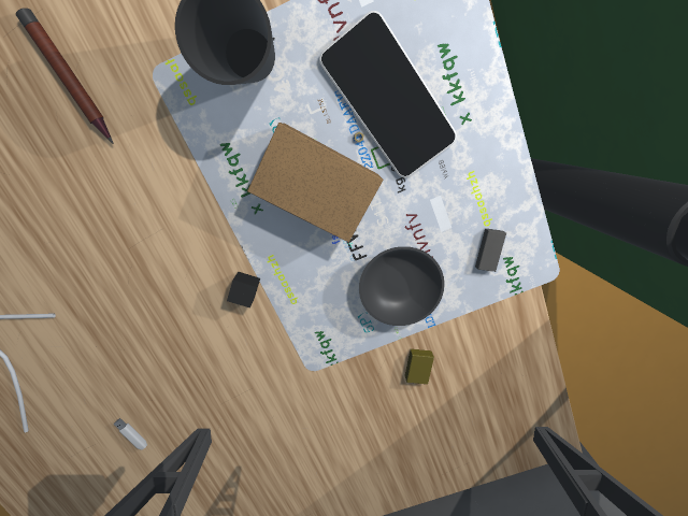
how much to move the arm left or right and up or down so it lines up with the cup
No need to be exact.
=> Left 122 mm, up 183 mm.
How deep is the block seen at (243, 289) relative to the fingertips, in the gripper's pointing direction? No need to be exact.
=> 315 mm.
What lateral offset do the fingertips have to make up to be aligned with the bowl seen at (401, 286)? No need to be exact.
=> Right 62 mm.
